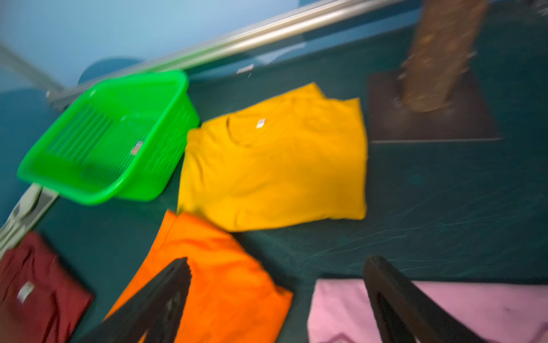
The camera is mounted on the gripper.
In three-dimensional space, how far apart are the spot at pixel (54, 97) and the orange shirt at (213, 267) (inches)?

31 in

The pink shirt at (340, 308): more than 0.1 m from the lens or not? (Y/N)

Y

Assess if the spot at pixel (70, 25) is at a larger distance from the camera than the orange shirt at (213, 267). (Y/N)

Y

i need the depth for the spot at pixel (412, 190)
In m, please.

0.25 m

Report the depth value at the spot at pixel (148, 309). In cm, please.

6 cm

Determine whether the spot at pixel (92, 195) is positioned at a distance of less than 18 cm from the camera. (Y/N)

N

